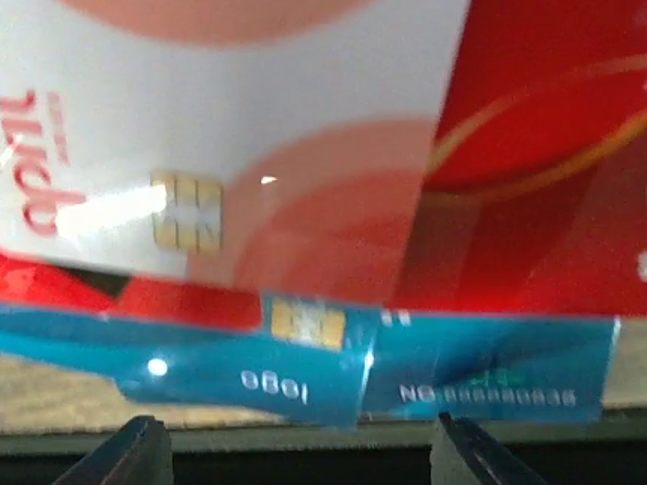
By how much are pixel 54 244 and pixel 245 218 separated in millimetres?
26

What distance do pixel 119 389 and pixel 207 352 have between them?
26 mm

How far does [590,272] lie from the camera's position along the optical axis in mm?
75

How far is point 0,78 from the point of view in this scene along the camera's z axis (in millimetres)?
62

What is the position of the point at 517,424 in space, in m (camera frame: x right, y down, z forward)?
(0.033, 0.031, 0.102)

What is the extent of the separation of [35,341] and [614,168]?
96 mm

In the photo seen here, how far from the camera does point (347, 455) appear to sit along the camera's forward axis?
13.3 cm

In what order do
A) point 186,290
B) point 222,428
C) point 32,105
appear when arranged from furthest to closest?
1. point 222,428
2. point 186,290
3. point 32,105

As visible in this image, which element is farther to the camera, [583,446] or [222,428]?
[222,428]

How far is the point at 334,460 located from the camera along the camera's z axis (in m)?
0.135

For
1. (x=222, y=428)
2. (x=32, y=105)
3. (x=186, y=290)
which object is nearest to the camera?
(x=32, y=105)

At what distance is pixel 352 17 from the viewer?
0.183 feet

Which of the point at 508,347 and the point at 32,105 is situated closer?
the point at 32,105

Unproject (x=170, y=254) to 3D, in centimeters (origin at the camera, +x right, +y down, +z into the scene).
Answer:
(-2.0, 0.2, 7.5)

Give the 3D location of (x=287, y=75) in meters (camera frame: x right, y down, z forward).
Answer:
(-0.004, -0.017, 0.060)

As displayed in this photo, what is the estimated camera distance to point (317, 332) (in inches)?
3.45

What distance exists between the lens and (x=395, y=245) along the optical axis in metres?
0.074

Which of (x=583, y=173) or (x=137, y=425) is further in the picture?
(x=137, y=425)

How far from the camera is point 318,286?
80 millimetres

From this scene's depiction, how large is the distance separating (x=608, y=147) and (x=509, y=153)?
0.40 inches

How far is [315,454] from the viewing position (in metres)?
0.136

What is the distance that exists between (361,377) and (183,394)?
3.6cm
